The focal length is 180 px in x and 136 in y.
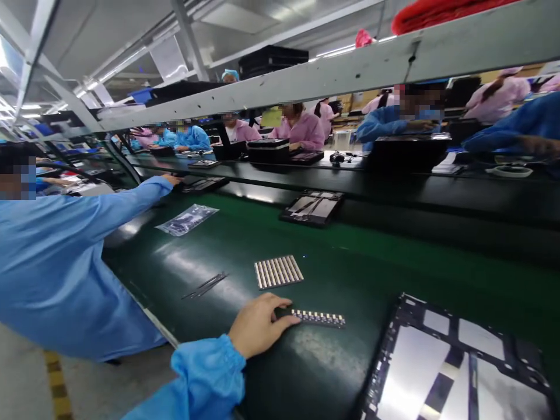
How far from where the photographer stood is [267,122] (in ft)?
3.06

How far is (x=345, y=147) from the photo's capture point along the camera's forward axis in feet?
10.76

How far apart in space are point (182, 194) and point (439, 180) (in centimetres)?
113.3

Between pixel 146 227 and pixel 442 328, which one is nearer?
pixel 442 328

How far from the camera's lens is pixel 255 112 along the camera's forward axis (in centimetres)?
46.9

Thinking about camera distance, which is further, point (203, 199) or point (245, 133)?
point (245, 133)

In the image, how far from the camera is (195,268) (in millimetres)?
451

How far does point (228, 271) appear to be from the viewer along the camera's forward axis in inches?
17.33

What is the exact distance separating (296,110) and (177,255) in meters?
1.41

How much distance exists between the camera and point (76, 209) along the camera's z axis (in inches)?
18.32

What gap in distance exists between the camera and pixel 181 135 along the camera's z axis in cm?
201.8

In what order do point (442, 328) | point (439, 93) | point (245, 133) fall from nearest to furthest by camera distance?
point (442, 328) < point (439, 93) < point (245, 133)

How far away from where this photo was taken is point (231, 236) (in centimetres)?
55.3

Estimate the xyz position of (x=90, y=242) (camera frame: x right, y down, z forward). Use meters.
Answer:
(-0.584, 0.133, 0.510)

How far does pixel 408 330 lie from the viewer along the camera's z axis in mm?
289

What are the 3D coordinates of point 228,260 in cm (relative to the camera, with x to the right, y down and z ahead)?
(-13.5, 17.4, 46.2)

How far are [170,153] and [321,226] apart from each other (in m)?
2.10

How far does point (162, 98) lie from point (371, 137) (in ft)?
3.22

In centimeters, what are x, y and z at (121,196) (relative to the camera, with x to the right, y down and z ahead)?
(-54.3, -6.4, 57.5)

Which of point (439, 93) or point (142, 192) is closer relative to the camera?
point (142, 192)

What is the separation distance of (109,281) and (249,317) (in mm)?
583

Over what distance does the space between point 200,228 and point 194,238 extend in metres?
0.05

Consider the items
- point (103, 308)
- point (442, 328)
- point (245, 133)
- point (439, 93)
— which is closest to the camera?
point (442, 328)
